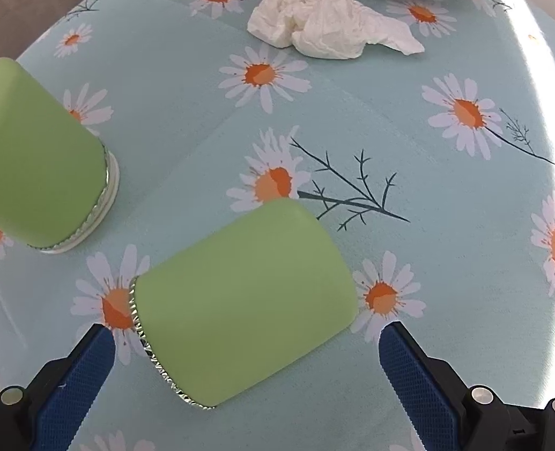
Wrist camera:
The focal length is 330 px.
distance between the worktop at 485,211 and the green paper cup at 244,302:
13.9 cm
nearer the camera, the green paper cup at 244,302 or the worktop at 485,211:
the green paper cup
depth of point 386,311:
14.5 cm
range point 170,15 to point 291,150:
15.6 cm
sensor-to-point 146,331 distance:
11.4 cm
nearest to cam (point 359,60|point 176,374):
point 176,374
